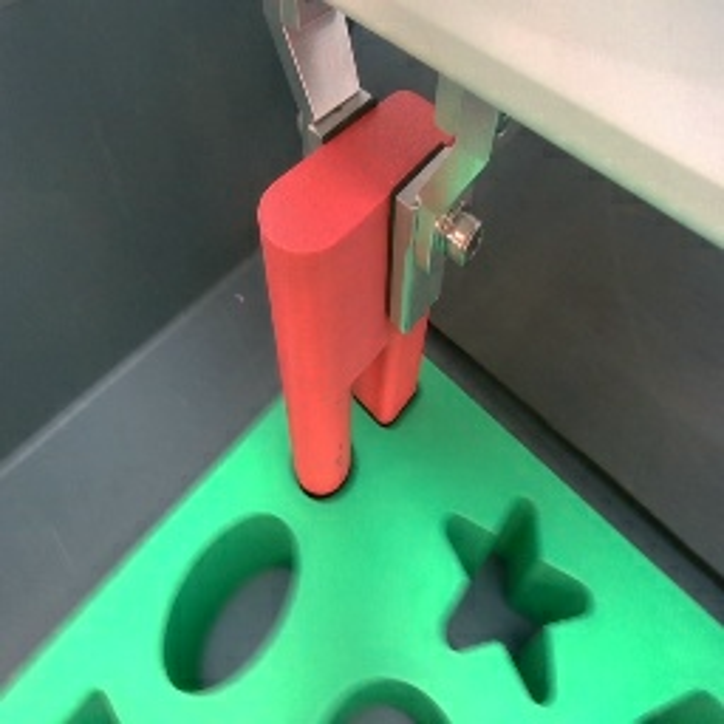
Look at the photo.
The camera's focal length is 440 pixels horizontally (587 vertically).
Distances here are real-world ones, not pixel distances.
- point (615, 366)–point (400, 530) distance: 14 cm.
- depth reading for point (581, 504): 18 cm.
- measured depth of point (400, 530): 17 cm.
